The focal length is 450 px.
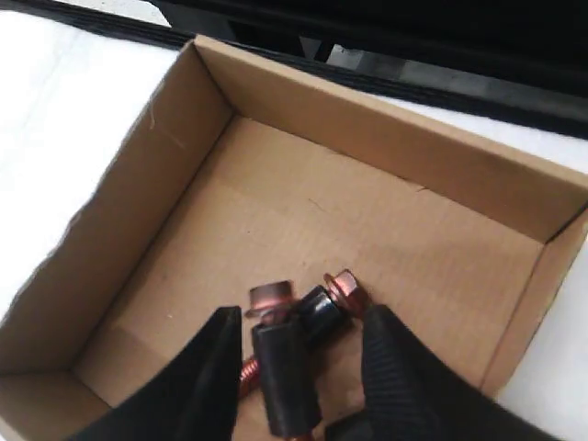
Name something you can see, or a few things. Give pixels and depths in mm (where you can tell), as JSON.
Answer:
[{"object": "cardboard box", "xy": [386, 138], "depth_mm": 176}, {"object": "sleeved bolt", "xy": [283, 380]}]

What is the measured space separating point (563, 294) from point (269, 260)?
12.0 cm

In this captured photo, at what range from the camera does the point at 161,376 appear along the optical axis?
3.29 inches

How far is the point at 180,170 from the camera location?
0.220 metres

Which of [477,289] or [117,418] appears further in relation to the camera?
[477,289]

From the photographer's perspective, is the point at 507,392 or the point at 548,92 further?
the point at 548,92

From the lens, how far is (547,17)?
196 millimetres

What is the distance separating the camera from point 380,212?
202 mm

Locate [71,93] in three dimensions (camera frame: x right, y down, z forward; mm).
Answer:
(-134, -63, 265)

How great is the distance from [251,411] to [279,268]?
2.33 inches

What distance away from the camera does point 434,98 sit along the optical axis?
8.46 inches

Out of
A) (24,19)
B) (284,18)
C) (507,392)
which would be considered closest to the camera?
(507,392)

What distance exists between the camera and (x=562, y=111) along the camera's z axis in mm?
203

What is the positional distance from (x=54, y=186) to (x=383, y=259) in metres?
0.179

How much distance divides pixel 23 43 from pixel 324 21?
194 millimetres

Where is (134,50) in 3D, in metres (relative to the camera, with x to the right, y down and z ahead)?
(-0.098, -0.088, 0.266)

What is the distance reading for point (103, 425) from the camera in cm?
6.9

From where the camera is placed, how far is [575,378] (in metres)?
0.166
